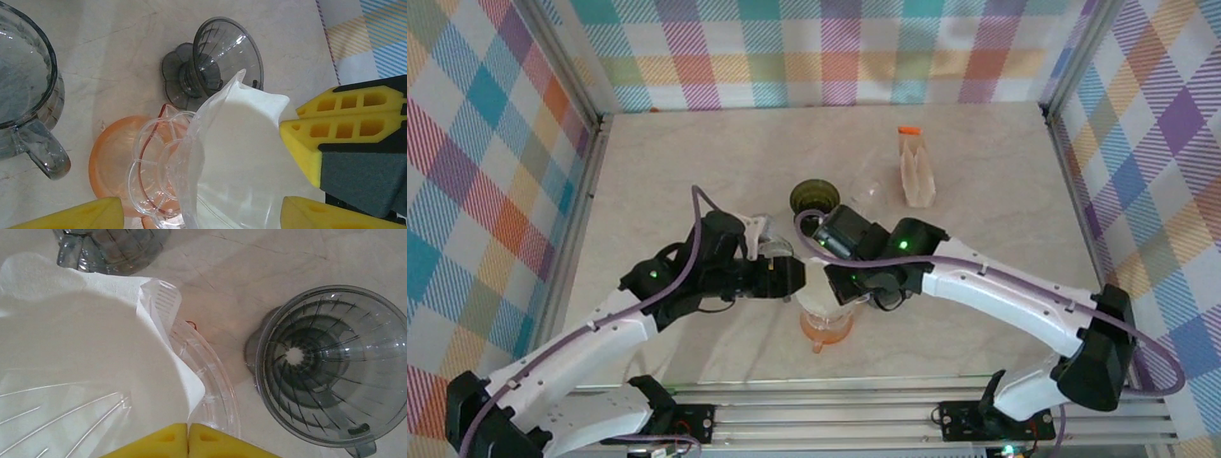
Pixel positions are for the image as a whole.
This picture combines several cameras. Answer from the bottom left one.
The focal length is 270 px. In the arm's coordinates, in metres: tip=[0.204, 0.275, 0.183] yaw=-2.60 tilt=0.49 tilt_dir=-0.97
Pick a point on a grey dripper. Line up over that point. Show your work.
Grey dripper: pixel (330, 366)
Going straight down, the gripper lands at: (190, 378)
Gap right in the image ≈ 0.119 m
Gap up in the image ≈ 0.011 m
Image right, in the arm's axes = (cos(yaw), sin(yaw)) = (cos(-2.60), sin(-2.60)) = (-0.857, -0.516)
Image up, in the arm's axes = (-sin(yaw), cos(yaw)) = (0.516, -0.857)
Move = gap right · image right + gap up · image up = 0.119 · (-0.857, -0.516) + 0.011 · (0.516, -0.857) = (-0.096, -0.071) m
Target = tip + move = (0.204, 0.275) + (-0.096, -0.071) = (0.108, 0.204) m
Length of the move = √((-0.096)² + (-0.071)²) = 0.119 m
Lined up before moving (within 0.02 m)? 0.119 ≥ 0.02, so no
